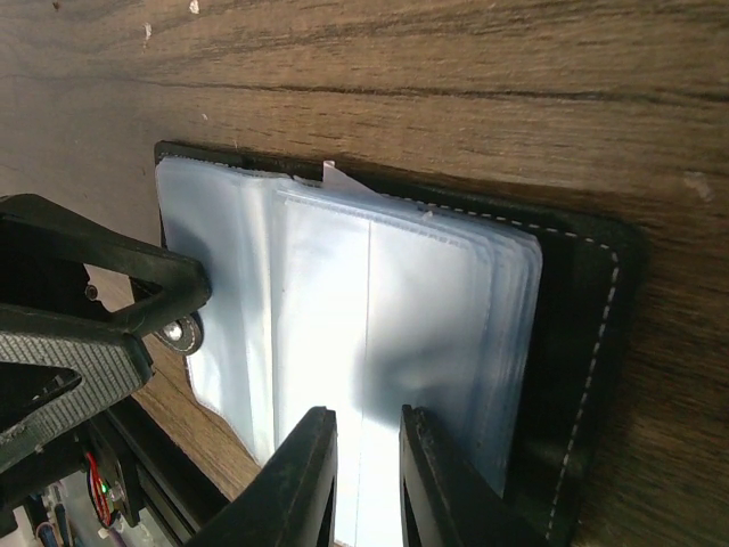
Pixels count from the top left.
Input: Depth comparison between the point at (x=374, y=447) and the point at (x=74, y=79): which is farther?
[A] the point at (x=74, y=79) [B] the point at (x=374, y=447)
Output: [A] the point at (x=74, y=79)
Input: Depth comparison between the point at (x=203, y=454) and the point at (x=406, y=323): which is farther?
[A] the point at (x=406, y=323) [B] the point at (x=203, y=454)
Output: [B] the point at (x=203, y=454)
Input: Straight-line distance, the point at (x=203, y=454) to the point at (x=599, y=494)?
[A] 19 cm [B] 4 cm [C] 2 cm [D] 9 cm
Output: [A] 19 cm
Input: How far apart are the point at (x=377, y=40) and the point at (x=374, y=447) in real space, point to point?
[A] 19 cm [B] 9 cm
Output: [B] 9 cm
